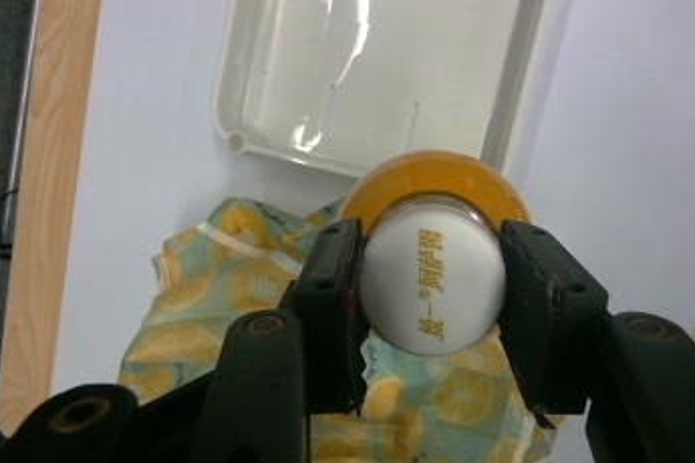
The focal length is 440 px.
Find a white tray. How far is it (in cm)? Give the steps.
Location: (359, 81)
Opposite edges: (216, 88), (520, 88)
Apparent size = 520 - 216 = 304 px
Physical size ≈ 21.2 cm
Depth = focal length · physical size / apparent size = 440 · 21.2 / 304 = 30.7 cm
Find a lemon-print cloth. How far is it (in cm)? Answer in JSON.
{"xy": [442, 427], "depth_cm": 29.3}
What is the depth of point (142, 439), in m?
0.06
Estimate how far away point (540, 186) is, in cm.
31.3
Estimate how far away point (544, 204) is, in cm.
31.4
